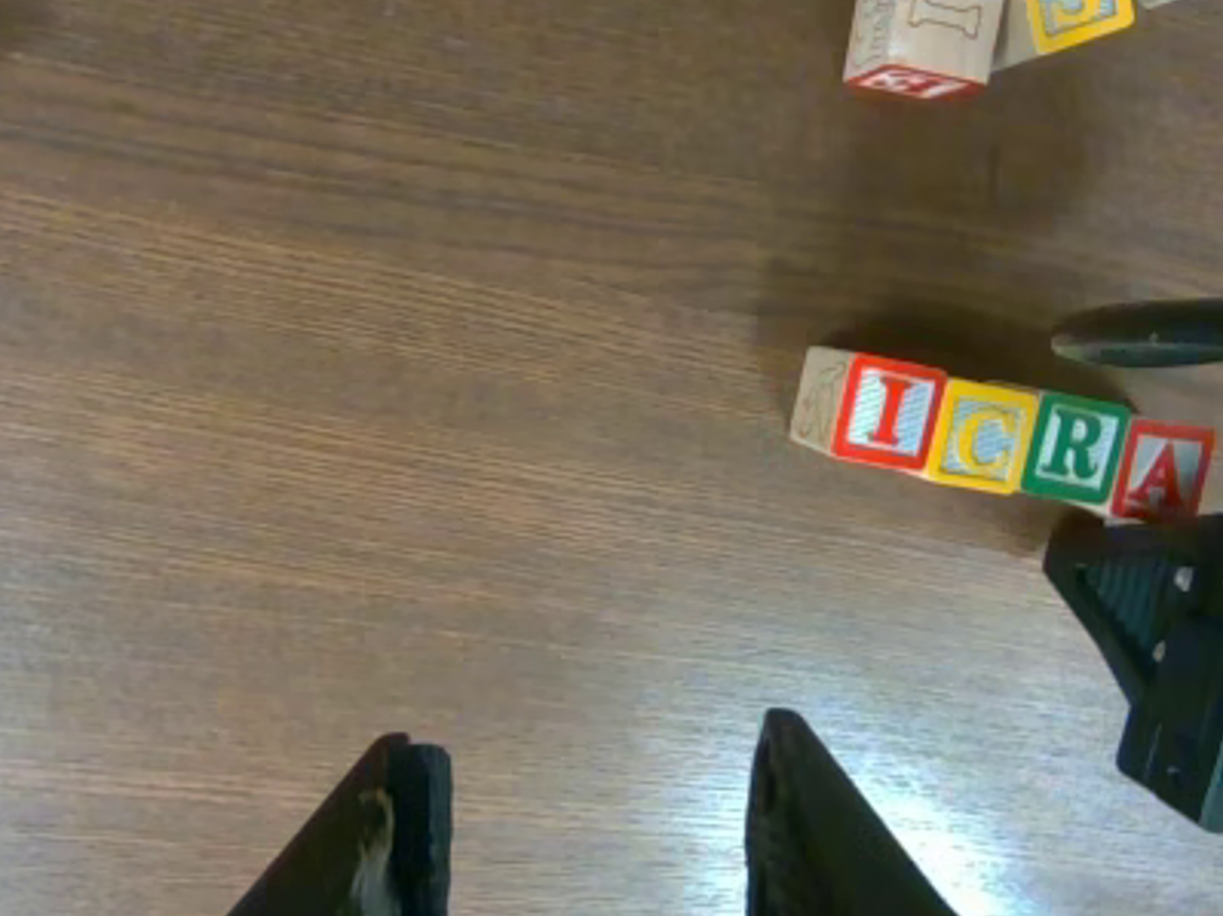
**Is the cube located at (872,399) more than 2.3 inches in width?**
No

**What is the depth value of the cube located at (872,399)? No need to be exact. Don't use digits.**
Eleven inches

